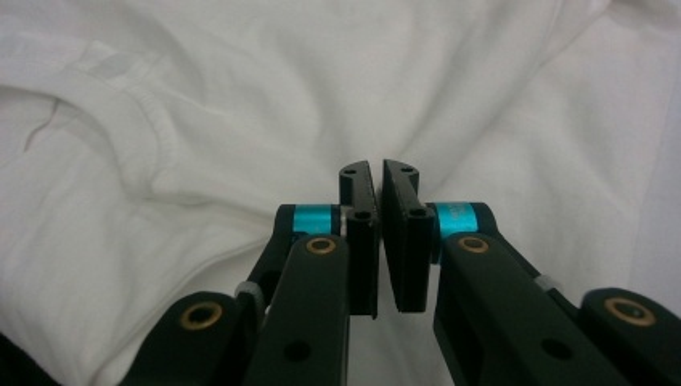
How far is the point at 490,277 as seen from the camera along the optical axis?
65mm

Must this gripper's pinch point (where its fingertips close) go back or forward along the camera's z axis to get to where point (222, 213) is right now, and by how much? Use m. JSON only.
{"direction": "forward", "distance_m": 0.024}

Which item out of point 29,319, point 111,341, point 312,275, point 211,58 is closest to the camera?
point 312,275

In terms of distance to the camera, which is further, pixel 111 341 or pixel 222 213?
pixel 222 213

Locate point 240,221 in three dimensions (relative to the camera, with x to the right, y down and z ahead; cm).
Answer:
(-3.8, 1.1, 13.1)

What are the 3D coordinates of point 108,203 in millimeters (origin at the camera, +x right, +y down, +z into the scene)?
(-100, 5, 150)

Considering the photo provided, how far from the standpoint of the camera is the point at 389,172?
0.104 m

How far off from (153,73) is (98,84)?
0.104 ft

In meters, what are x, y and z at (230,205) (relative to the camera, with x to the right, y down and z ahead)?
(-0.042, 0.005, 0.135)

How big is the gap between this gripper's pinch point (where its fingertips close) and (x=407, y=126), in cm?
4.5

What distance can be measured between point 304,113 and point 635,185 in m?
0.125

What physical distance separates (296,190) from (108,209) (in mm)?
84

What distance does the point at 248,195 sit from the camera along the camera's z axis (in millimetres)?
135

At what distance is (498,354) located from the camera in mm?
54

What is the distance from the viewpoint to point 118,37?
21.5cm

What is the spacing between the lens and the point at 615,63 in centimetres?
13.2

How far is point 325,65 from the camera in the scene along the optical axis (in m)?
0.168

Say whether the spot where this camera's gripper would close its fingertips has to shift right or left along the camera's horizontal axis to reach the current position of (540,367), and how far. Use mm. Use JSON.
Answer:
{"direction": "right", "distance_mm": 18}

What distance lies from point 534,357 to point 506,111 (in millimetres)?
106

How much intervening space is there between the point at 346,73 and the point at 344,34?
0.084 feet

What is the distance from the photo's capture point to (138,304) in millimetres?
113

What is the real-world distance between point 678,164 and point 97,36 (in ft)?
0.973

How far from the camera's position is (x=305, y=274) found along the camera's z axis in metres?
0.065

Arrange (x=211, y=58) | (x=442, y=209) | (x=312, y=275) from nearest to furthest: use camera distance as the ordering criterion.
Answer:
(x=312, y=275) < (x=442, y=209) < (x=211, y=58)

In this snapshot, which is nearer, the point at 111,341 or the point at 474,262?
the point at 474,262

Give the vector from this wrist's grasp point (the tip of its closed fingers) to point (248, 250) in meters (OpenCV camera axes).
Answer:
(-0.041, 0.013, 0.009)
